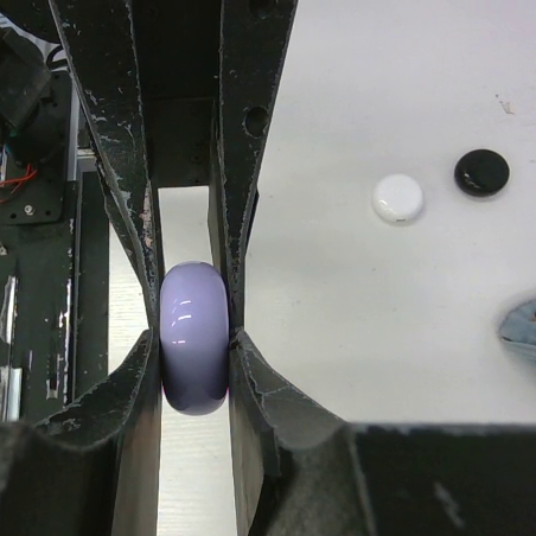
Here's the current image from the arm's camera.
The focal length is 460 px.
Q: How far forward until the jaws are level with the black disc at (x=483, y=174)? [inches]
A: 11.3 in.
Q: Report the distance the white disc at (x=400, y=197) lies ahead of the fingertips along the gripper's heading. [inches]
A: 10.7 in.
Q: left shift needed to align gripper with the white disc at (x=400, y=197)?
A: No.
Q: Say whether the black disc at (x=483, y=174) is left of the gripper.
A: No.
